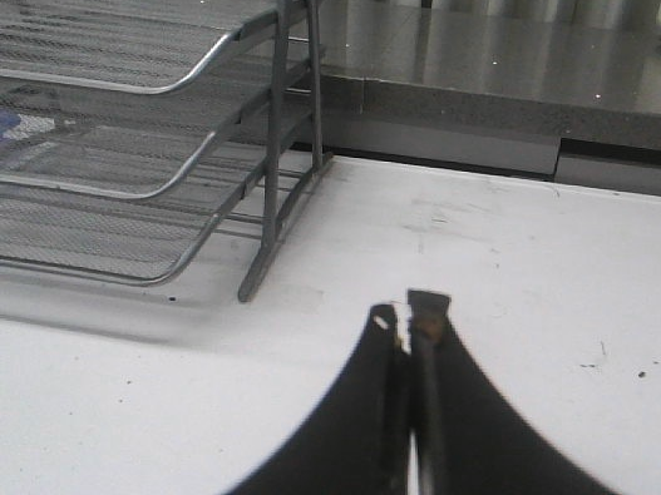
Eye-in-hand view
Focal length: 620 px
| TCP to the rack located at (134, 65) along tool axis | 30 cm |
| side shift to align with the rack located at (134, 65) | 17 cm left |
